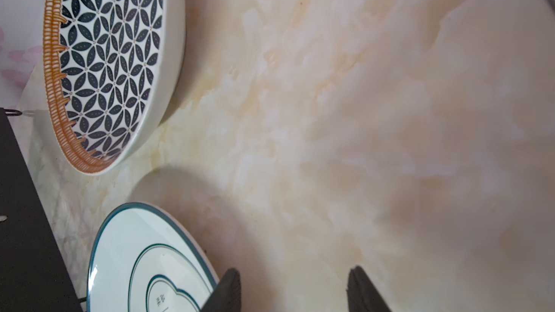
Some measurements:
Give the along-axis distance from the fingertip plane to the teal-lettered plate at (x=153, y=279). 3.0 in
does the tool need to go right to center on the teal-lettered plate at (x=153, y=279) No
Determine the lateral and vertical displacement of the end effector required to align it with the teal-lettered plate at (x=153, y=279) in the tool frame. 4.5 in left and 4.1 in down
